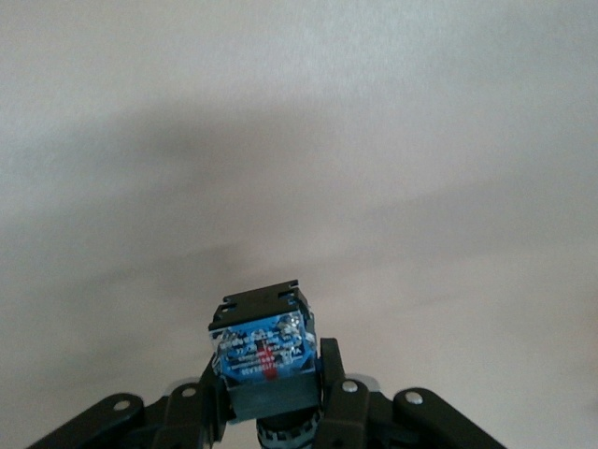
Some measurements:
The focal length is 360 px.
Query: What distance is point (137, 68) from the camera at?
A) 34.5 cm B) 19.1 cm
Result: B
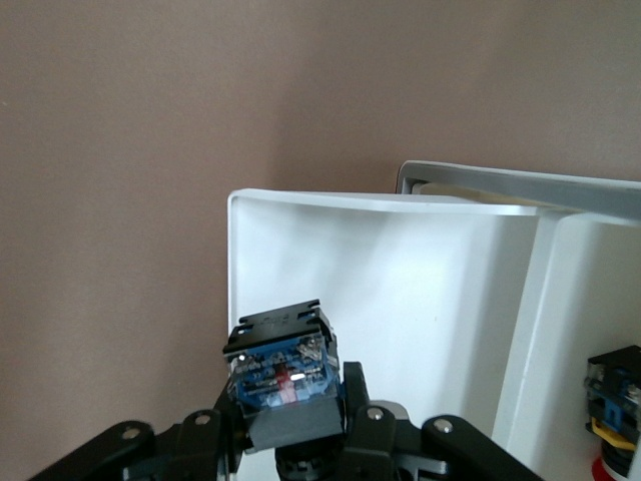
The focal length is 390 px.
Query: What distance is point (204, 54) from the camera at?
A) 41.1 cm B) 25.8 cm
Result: B
